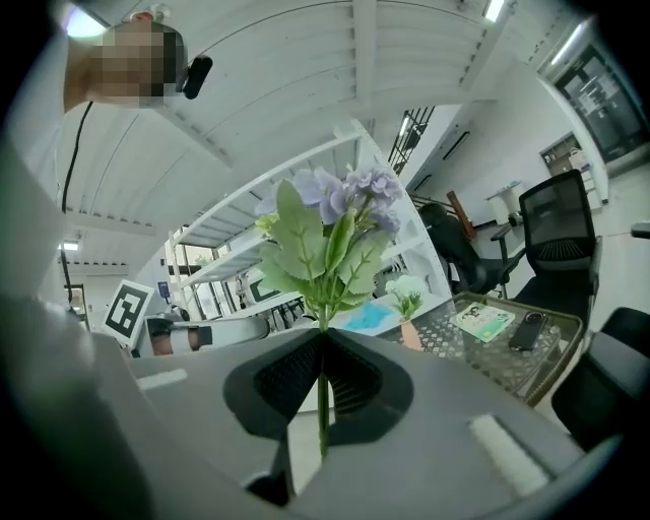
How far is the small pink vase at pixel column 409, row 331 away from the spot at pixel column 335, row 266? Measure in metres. ~0.56 m
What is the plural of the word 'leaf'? The plural of 'leaf' is 'leaves'.
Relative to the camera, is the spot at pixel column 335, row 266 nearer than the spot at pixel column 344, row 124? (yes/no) Yes.
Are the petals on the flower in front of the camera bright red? No, they are pale purple.
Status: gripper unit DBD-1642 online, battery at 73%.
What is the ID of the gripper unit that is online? DBD-1642
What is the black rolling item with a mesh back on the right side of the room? An office chair
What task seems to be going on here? A gripper is holding a flower by its stem, perhaps to move or arrange it.
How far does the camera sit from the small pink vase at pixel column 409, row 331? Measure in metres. Looks like 0.49 m.
